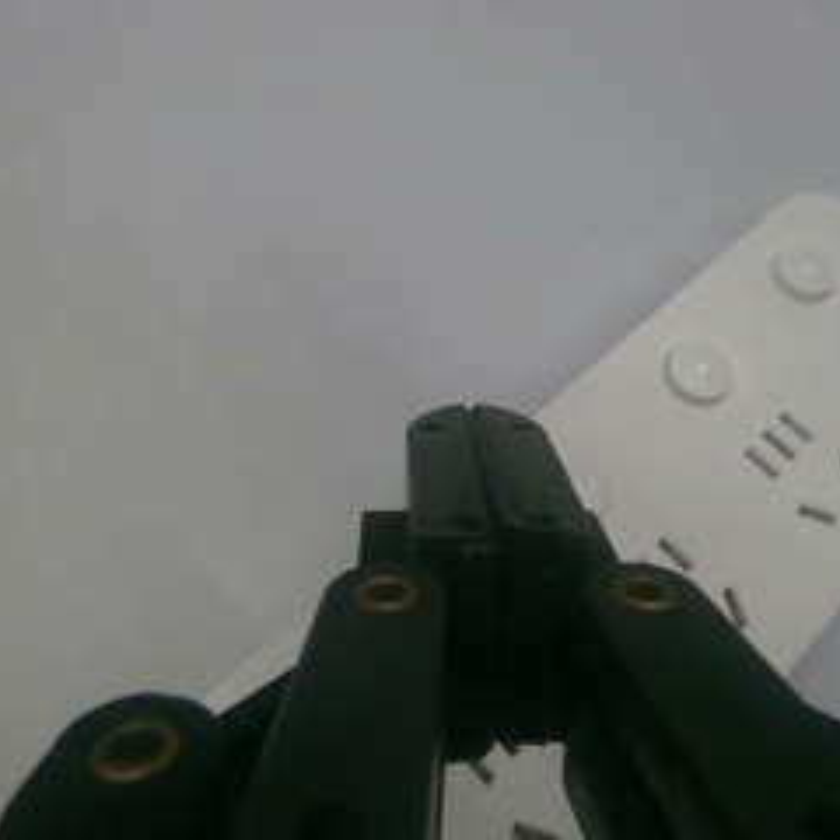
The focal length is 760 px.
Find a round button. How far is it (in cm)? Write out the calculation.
Position in the image: (701, 372)
Opposite edges: (666, 374), (733, 374)
Size in pixels = 733 - 666 = 67 px
Actual size ≈ 1.5 cm
Depth = focal length · actual size / size in pixels = 760 · 1.5 / 67 = 17.0 cm
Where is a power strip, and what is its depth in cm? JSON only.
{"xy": [768, 428], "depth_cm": 15.6}
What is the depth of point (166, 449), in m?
0.176
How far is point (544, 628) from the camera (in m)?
0.076
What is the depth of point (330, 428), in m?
0.182
